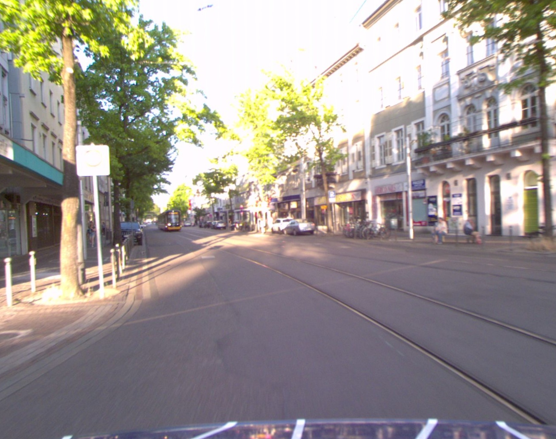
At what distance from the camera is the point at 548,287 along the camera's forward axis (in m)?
7.66

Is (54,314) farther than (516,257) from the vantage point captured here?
No

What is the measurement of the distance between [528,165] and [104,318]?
19.3 m

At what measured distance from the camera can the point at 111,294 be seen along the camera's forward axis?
31.5 feet

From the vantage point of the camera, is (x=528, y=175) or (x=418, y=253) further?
(x=528, y=175)

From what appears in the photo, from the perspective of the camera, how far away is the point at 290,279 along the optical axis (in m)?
10.4

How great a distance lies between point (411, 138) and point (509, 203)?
29.7 ft

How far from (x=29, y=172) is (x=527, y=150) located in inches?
810

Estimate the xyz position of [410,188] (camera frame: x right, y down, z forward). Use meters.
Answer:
(7.85, -1.79, 22.24)

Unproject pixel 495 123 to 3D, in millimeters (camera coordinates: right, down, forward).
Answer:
(11818, -5118, 20229)

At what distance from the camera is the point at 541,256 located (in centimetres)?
1303

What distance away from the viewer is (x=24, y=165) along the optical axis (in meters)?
12.8

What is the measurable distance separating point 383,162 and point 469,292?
77.9 feet

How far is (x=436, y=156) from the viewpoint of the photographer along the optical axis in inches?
931

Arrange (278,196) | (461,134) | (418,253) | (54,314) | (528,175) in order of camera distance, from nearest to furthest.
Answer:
(54,314) → (418,253) → (528,175) → (461,134) → (278,196)

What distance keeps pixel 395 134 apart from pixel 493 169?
9589mm

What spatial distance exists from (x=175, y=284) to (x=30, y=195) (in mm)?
14369

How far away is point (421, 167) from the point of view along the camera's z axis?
952 inches

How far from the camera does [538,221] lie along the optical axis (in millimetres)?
18042

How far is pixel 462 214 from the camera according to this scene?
22273 millimetres

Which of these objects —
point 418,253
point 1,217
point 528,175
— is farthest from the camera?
point 1,217

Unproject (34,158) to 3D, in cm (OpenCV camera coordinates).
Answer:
(-822, -208, 1392)

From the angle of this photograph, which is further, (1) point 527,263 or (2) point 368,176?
(2) point 368,176
